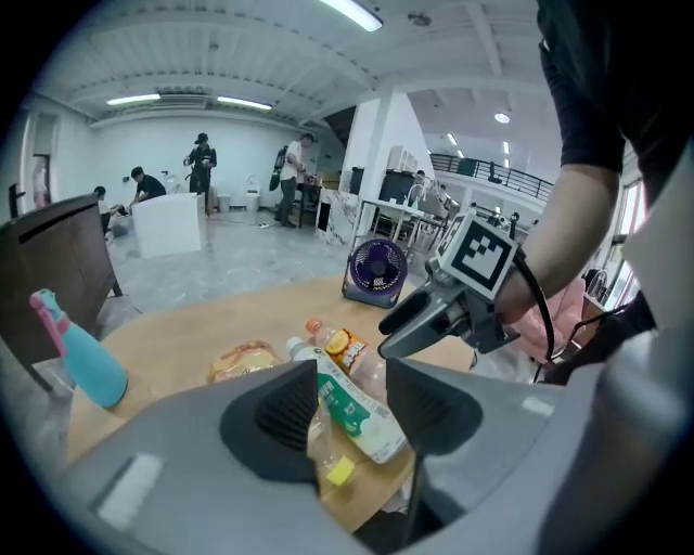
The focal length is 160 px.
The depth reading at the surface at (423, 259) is 2.0 metres.
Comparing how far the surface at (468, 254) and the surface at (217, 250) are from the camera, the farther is the surface at (217, 250).
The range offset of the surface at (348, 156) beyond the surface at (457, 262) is 2.5 metres.
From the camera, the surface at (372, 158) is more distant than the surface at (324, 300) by 1.6 metres.
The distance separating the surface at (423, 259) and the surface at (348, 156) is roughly 2.4 metres.
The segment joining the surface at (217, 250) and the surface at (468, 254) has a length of 2.1 metres.
